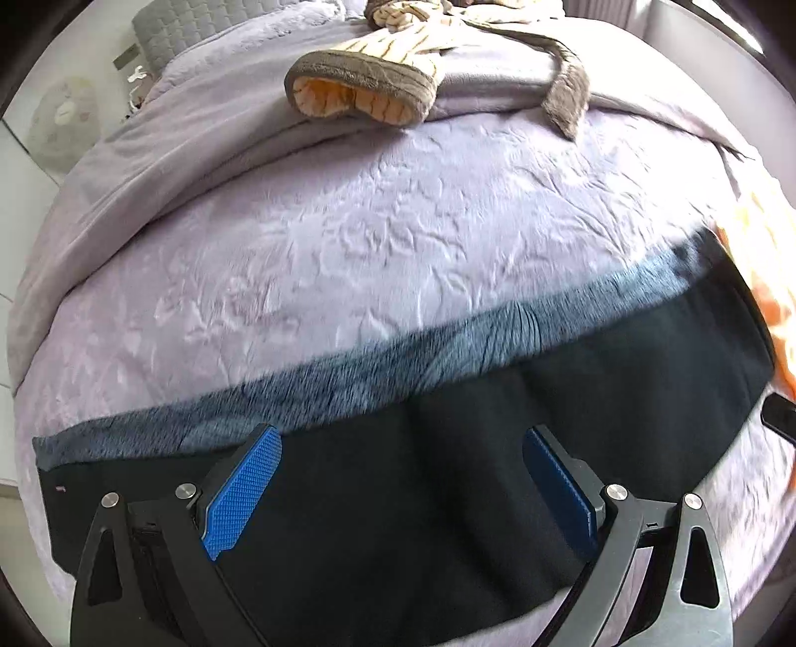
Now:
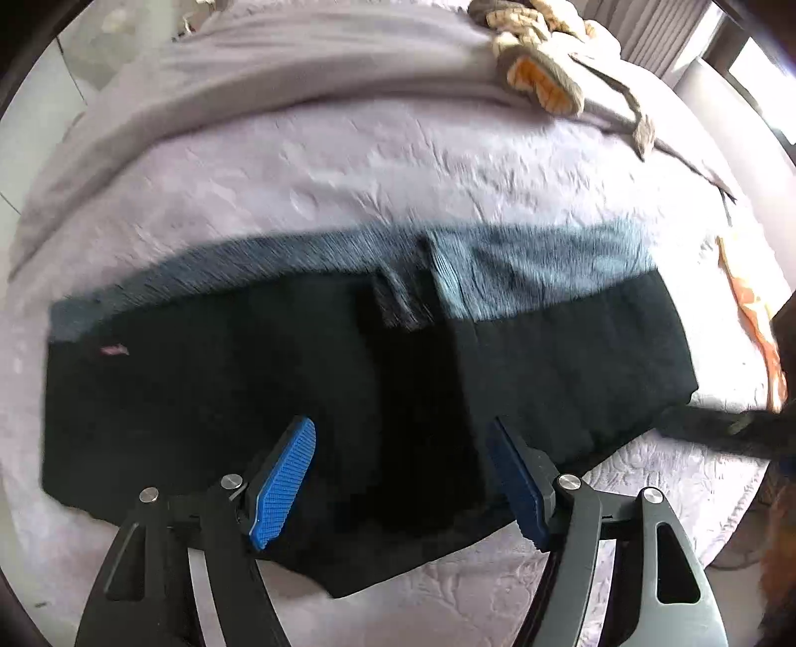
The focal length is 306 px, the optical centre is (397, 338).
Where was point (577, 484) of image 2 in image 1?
on the gripper
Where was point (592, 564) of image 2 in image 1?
on the gripper
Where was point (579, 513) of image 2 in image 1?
on the gripper
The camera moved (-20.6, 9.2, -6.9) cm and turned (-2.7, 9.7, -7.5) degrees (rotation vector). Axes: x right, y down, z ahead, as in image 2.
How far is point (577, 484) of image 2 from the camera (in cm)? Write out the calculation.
In image 1: it moves with the camera, so can't triangulate
Depth: about 6.9 cm
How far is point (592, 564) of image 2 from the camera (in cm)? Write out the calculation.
In image 1: it moves with the camera, so can't triangulate
Depth: about 4.1 cm
